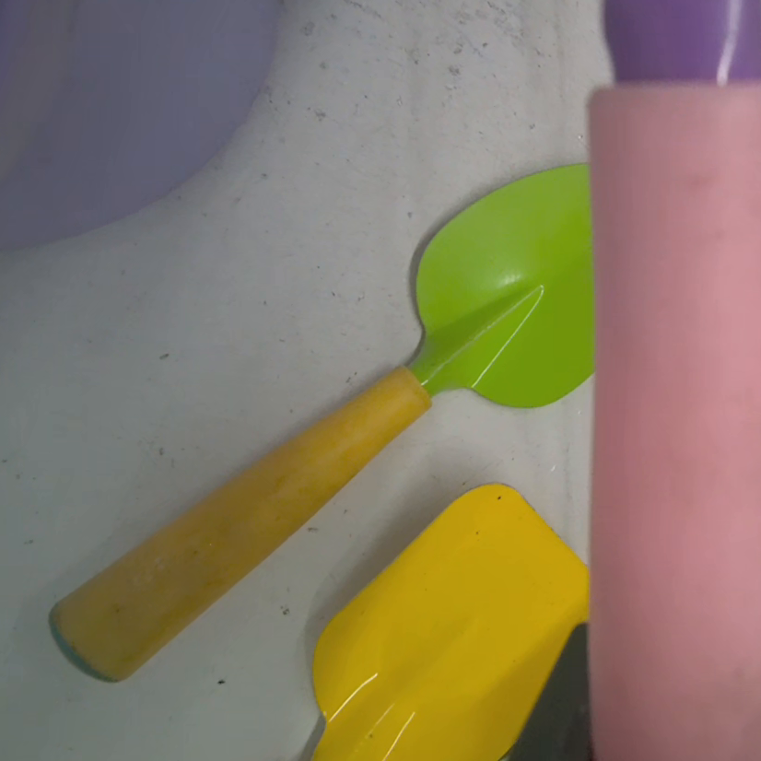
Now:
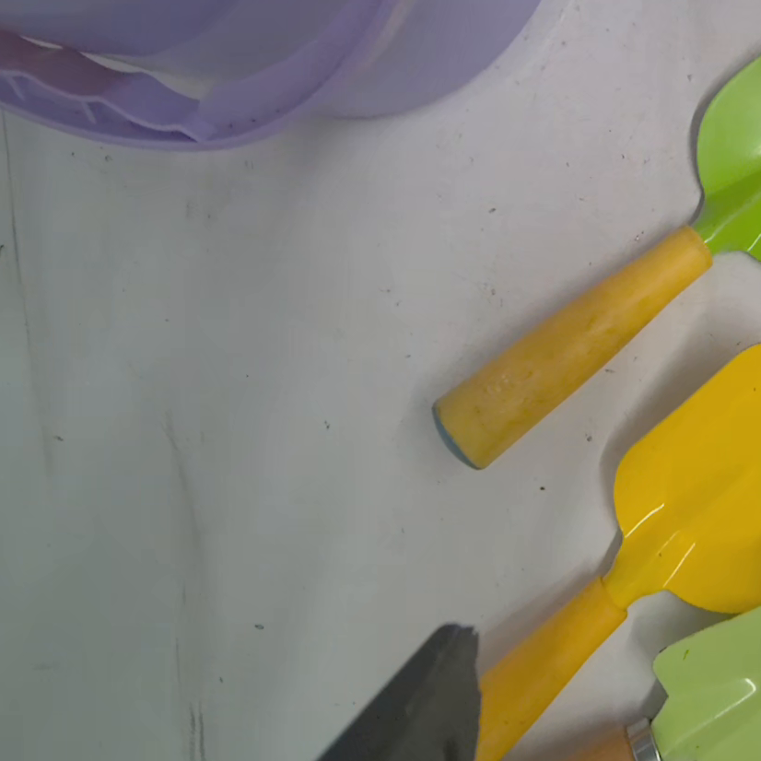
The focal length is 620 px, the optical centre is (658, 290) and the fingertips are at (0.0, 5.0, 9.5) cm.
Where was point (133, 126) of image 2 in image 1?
out of view
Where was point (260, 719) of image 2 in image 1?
out of view
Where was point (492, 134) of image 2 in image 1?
[171, 272]
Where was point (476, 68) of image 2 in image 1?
[147, 200]
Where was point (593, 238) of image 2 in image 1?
[296, 382]
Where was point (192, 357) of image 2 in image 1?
out of view
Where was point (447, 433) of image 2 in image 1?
[69, 645]
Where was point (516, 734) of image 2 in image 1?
out of view
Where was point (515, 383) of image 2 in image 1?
[173, 568]
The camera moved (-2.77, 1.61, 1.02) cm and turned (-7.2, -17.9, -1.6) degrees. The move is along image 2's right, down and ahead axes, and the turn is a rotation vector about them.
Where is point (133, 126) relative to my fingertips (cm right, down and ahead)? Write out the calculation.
Same point in image 1: out of view, so can't triangulate
Estimated depth: about 14.7 cm
Right of the camera: about -12.5 cm
Down from the camera: about -3.6 cm
From the fingertips = (right, down, depth) - fingertips = (-12.5, -3.6, 14.7) - (0.0, 5.0, 9.5) = (-12.5, -8.6, 5.2) cm
Between the fingers? no
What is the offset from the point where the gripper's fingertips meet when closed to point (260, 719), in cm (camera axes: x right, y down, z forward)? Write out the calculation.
Same point in image 1: out of view, so can't triangulate
Estimated depth: about 22.7 cm
Right of the camera: about -14.7 cm
Down from the camera: about 14.8 cm
From the fingertips = (right, down, depth) - fingertips = (-14.7, 14.8, 22.7) - (0.0, 5.0, 9.5) = (-14.7, 9.8, 13.2) cm
Between the fingers? no
